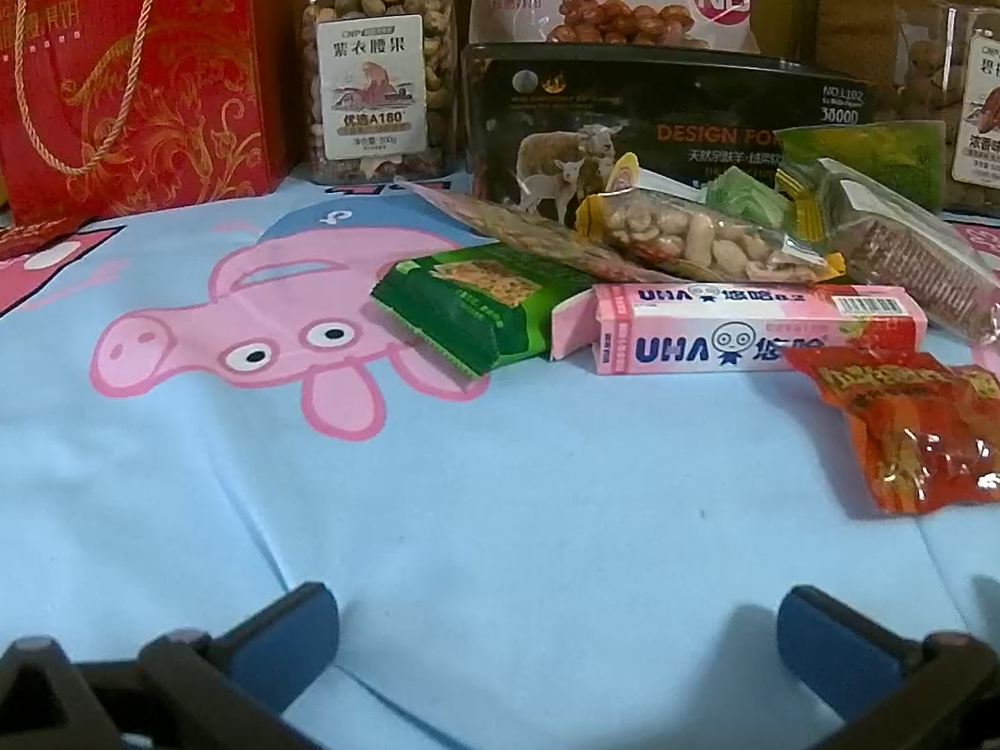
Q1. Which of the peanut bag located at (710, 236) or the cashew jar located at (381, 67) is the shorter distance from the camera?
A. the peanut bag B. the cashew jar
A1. A

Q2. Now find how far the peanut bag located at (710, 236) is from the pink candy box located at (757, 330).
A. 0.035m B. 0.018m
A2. A

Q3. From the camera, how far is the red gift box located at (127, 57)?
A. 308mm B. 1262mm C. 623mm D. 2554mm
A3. A

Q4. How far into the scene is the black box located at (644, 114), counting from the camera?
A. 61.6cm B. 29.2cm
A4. B

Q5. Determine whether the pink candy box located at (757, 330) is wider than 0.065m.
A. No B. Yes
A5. A

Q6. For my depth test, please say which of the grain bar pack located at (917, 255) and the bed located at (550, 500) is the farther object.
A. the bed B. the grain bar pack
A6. B

